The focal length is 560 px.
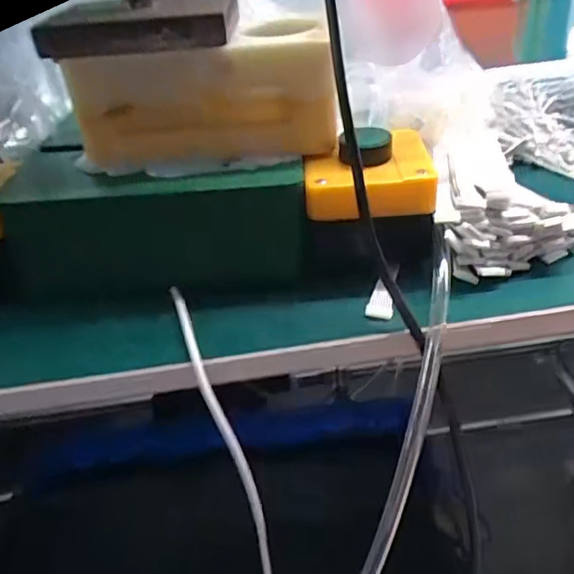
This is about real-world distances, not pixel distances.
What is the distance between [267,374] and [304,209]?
86mm

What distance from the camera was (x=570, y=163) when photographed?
39.3 cm

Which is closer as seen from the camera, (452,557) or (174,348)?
(174,348)

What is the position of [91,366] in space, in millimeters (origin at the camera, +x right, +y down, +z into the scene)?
(-96, 39, 276)

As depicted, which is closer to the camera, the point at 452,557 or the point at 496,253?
the point at 496,253

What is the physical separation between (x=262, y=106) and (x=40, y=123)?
0.185 m

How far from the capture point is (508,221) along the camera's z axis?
0.296 metres

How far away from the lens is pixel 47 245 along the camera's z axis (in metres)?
0.301

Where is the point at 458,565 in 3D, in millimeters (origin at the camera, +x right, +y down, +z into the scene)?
(182, 296, 599)

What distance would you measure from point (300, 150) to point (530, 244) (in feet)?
0.437

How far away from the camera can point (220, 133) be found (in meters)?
0.305

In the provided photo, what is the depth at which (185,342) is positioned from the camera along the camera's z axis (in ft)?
0.914

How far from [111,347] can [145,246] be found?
5.7 cm

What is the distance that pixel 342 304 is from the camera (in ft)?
0.965

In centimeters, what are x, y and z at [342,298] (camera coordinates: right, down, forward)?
(2.9, 0.6, 30.0)

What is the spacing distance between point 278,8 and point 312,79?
0.151 metres

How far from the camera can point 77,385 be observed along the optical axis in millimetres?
267

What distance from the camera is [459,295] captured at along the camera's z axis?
0.291 metres

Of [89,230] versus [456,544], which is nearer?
[89,230]

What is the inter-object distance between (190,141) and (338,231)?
9.5 cm

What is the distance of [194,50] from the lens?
278 mm
